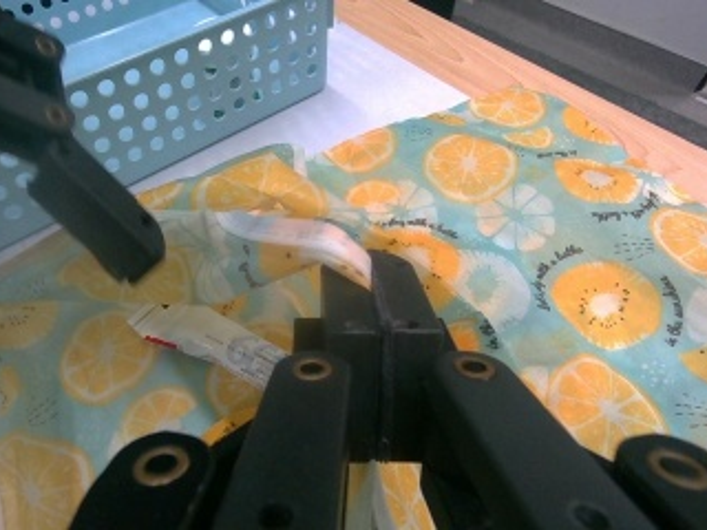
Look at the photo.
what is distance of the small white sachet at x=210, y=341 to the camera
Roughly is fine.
The small white sachet at x=210, y=341 sits about 0.21 m away.
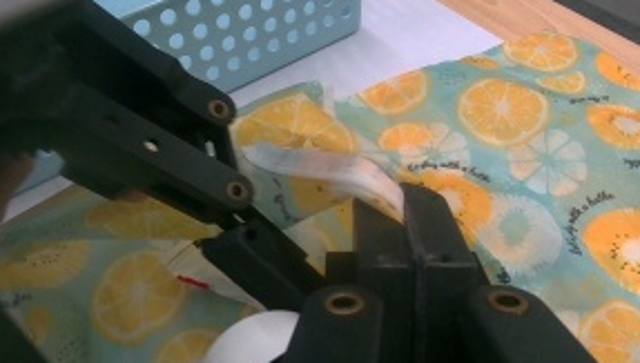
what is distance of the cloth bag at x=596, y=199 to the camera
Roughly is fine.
The cloth bag at x=596, y=199 sits about 0.25 m away.
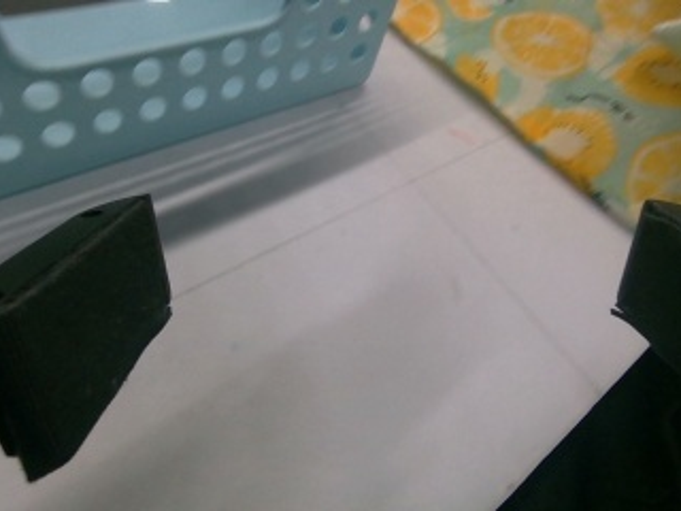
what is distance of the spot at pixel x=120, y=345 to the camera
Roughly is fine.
The spot at pixel x=120, y=345 sits about 0.07 m away.
